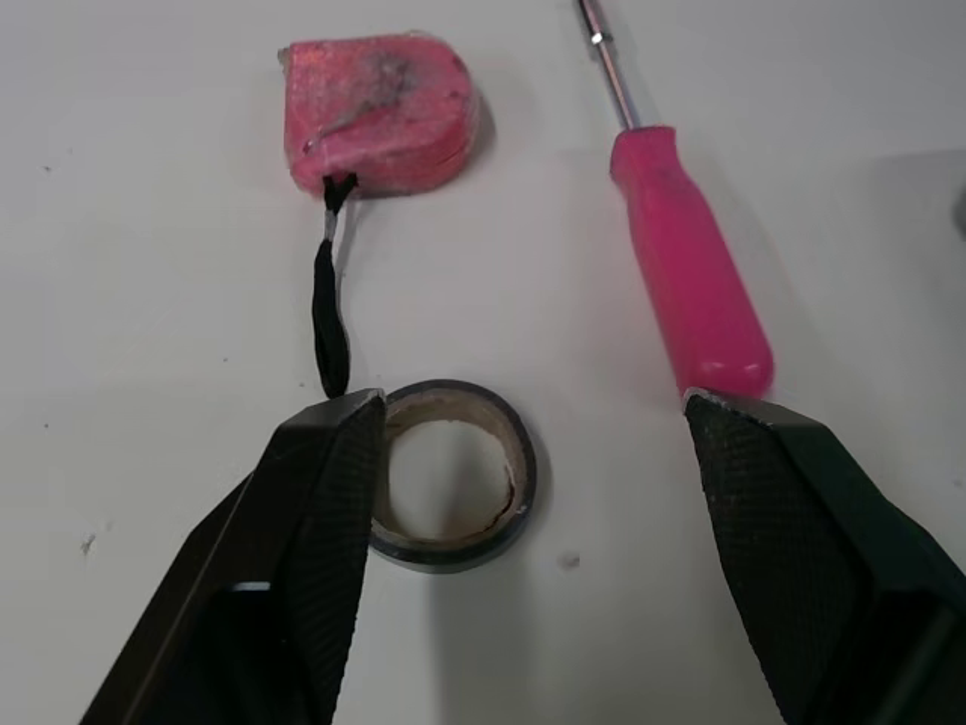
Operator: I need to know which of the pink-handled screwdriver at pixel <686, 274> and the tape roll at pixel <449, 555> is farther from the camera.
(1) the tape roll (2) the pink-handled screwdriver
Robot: 2
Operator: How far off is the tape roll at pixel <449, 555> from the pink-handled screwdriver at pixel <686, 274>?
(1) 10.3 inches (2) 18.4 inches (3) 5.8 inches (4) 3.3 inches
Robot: 4
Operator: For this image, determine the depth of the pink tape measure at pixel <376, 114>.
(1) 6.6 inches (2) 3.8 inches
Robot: 1
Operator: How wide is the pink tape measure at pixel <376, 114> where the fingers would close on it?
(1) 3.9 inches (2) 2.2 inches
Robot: 2
